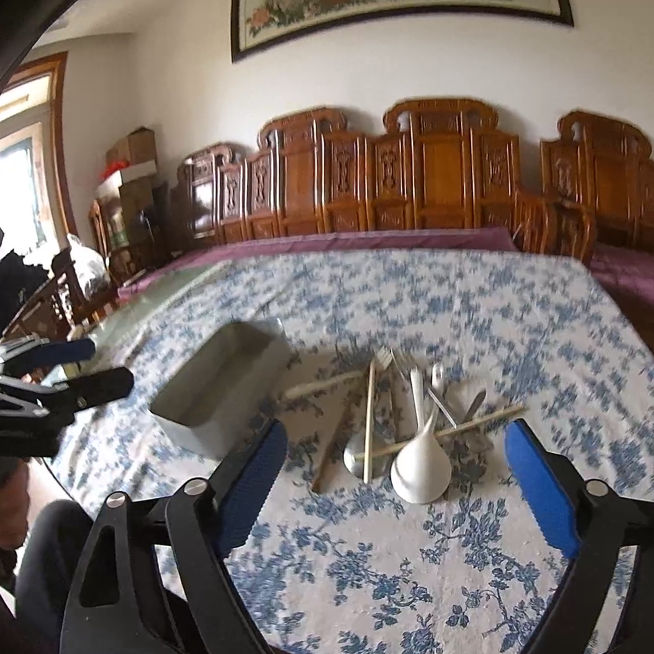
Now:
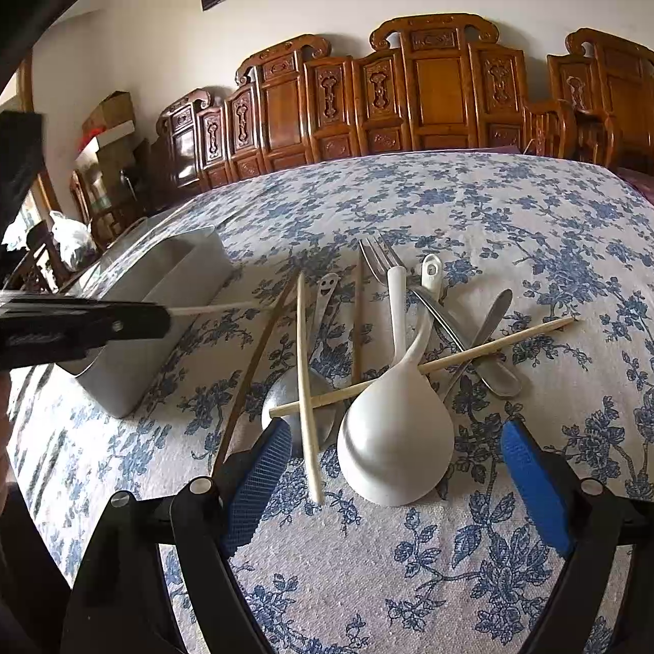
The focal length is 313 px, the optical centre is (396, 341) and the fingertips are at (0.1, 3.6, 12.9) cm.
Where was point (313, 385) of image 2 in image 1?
[375, 442]
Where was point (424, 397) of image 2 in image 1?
[437, 450]
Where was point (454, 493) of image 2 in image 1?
[451, 497]
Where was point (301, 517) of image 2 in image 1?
[372, 512]
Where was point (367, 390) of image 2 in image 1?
[407, 446]
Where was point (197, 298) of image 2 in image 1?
[271, 376]
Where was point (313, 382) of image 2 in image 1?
[375, 441]
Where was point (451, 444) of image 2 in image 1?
[449, 474]
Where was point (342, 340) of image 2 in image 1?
[385, 418]
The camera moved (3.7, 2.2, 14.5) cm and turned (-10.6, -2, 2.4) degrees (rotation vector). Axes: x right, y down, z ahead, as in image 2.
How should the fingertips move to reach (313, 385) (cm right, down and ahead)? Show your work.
Same point in image 1: (375, 442)
Lens distortion: small
With the camera's turn undone = (375, 442) rotated by (10.6, 2, -2.4) degrees = (389, 381)
Disparity in x = 389 − 313 = 76 px
Pixels from centre = 389 − 396 = -7 px
Depth = (focal length × move right − pixels from centre × move ahead) / disparity = (313 × 3.7 − (-7) × 14.5) / 76 = (1158.1 − (-101.5)) / 76 = 1259.6 / 76 = 16.6 cm
Right of the camera = (x − centre x) × depth / focal length = (313 − 396) × 16.6 / 313 = -4.4 cm
Down from the camera = (y − centre y) × depth / focal length = (385 − 341) × 16.6 / 313 = 2.3 cm
From the fingertips = (right, down, depth) − fingertips = (-4.4, 2.3, 16.6) − (0.1, 3.6, 12.9) = (-4.5, -1.3, 3.7) cm
Would closing now pinch that exact spot? no
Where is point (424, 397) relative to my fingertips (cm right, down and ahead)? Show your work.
Same point in image 1: (437, 450)
Lens distortion: too large to triangulate
Depth ≈ 13.7 cm
Right of the camera = (x − centre x) × depth / focal length = (424 − 396) × 13.7 / 313 = 1.2 cm
Down from the camera = (y − centre y) × depth / focal length = (397 − 341) × 13.7 / 313 = 2.5 cm
From the fingertips = (right, down, depth) − fingertips = (1.2, 2.5, 13.7) − (0.1, 3.6, 12.9) = (1.1, -1.1, 0.8) cm
Would closing now pinch that exact spot? maybe
